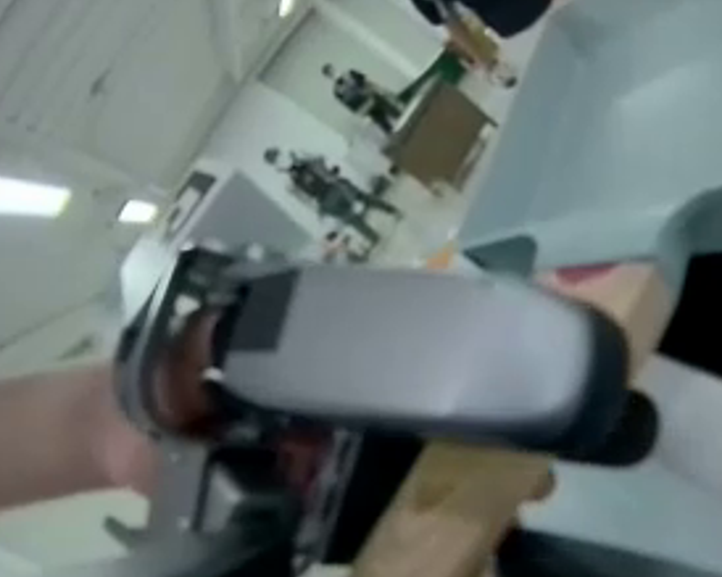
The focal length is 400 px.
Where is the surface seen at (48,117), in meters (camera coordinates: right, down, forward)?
(-2.085, -1.186, 2.235)

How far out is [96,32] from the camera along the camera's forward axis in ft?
7.148

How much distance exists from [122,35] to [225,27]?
5.149ft

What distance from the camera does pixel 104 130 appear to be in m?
3.080

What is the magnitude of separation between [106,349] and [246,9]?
4525 mm

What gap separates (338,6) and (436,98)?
362.7 cm

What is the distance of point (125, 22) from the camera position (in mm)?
2410

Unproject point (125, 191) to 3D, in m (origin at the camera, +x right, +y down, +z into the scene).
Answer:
(-2.677, -1.148, 4.190)

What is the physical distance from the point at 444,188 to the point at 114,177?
3027mm

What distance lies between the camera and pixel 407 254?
3745 millimetres

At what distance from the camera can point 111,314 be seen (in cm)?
552.0

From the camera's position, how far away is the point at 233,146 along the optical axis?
220.73 inches

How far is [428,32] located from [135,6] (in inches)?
181.69

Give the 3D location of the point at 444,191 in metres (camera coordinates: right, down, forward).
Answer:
(0.789, -0.950, 3.744)

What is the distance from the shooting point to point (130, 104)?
327.5 cm

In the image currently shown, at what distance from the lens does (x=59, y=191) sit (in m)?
2.224

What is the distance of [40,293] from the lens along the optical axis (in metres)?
3.436

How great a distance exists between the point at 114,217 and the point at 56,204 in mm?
2431
